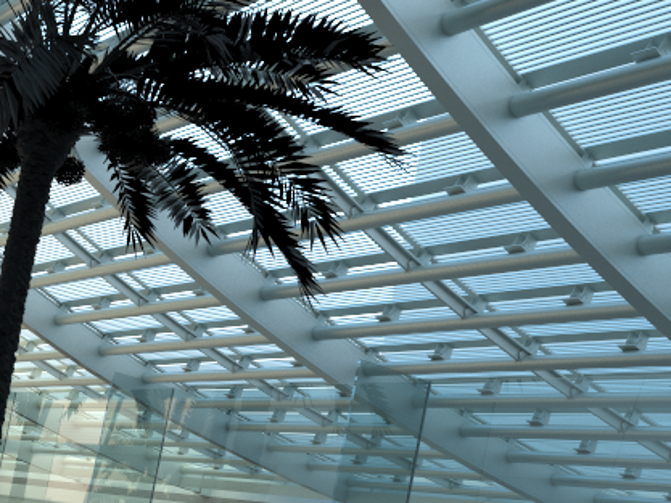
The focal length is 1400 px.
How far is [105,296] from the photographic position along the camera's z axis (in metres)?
21.9

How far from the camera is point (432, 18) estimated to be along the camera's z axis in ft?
39.5

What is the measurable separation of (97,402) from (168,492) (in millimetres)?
1551

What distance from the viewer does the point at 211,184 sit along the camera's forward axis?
53.2 ft

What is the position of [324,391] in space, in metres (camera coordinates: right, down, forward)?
(-0.07, 0.87, 8.75)

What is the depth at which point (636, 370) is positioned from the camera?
16534mm

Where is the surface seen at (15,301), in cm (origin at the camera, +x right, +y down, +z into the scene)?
(-232, 35, 1011)

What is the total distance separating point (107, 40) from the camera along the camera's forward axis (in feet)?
51.8

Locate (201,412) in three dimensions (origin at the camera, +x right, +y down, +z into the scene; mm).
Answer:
(-934, 1125, 9837)

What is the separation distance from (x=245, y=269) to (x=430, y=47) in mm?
6578

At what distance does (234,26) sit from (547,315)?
5807mm

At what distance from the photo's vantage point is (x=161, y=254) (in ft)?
61.1

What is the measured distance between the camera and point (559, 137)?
1281 centimetres

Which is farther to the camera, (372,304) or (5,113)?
(372,304)

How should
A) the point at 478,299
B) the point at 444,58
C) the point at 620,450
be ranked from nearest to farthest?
1. the point at 620,450
2. the point at 444,58
3. the point at 478,299

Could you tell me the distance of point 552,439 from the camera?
23.4 ft

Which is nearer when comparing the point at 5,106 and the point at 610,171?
the point at 5,106

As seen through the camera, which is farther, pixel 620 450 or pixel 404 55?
pixel 404 55

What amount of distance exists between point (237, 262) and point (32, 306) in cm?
608

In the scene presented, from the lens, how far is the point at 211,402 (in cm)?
977

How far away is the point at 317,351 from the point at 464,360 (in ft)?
6.94

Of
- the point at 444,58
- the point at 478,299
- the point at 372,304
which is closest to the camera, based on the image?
the point at 444,58

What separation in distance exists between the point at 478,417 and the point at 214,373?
14.6m
